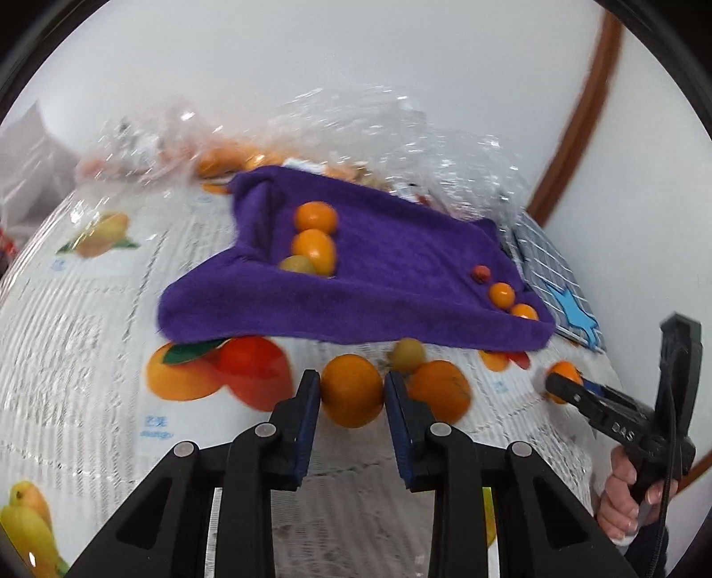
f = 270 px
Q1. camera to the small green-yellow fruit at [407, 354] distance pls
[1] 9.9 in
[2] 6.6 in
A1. [2] 6.6 in

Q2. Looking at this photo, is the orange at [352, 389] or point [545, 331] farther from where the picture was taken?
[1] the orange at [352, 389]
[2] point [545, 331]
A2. [2] point [545, 331]

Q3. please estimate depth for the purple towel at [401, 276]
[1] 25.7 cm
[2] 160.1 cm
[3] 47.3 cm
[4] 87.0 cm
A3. [1] 25.7 cm

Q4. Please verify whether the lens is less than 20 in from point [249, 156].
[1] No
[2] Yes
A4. [2] Yes

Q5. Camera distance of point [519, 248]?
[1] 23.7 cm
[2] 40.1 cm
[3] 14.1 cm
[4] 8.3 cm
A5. [2] 40.1 cm

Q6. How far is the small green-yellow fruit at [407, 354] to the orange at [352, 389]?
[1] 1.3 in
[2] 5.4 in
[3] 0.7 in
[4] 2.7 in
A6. [4] 2.7 in

